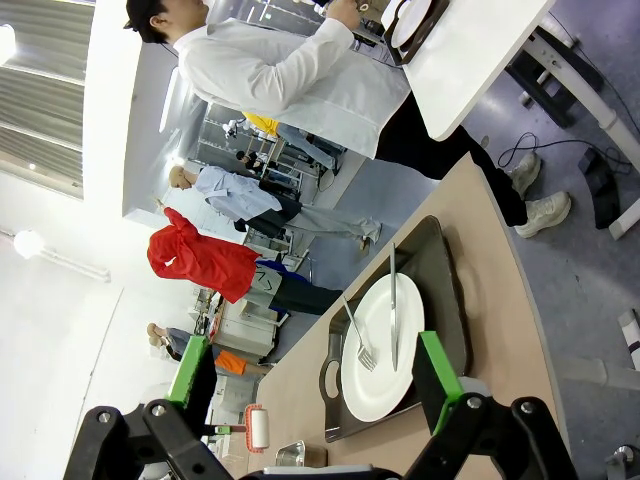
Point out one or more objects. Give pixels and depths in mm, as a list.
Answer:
- plate (384, 345): 597 mm

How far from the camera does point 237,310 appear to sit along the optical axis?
460.6 cm

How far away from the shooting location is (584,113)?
120.9 cm

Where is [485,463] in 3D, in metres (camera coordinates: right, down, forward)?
(0.183, 0.241, 0.322)

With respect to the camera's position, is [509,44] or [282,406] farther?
[282,406]

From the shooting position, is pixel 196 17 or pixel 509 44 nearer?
pixel 509 44

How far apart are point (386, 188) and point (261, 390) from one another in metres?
2.128

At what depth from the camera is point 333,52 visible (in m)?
0.841

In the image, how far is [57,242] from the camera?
4.344 meters

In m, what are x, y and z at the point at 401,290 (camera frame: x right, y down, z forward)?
(0.134, 0.074, 0.590)

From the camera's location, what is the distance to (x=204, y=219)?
4.683 meters

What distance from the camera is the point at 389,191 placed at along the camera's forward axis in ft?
9.516

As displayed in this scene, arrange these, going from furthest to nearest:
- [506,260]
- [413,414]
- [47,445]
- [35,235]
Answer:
[35,235] > [47,445] > [413,414] > [506,260]

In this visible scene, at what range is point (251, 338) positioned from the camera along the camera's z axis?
4524 mm

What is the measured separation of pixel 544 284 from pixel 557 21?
1403mm

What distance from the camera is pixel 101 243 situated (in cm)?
452.6

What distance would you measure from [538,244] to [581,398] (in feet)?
2.201

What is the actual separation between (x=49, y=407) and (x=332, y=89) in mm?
4907
